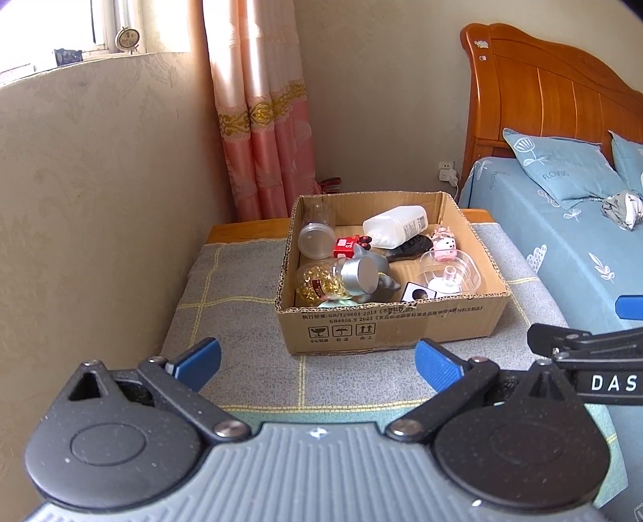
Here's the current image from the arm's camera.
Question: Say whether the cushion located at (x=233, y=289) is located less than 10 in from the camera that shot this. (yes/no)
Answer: No

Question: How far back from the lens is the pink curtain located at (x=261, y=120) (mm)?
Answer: 553

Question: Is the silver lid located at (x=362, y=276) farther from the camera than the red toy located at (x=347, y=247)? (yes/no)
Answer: No

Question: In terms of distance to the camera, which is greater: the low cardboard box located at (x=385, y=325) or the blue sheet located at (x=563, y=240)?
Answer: blue sheet

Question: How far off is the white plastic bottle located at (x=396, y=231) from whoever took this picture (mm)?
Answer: 407

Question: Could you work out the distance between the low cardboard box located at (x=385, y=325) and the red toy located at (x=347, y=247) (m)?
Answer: 0.141

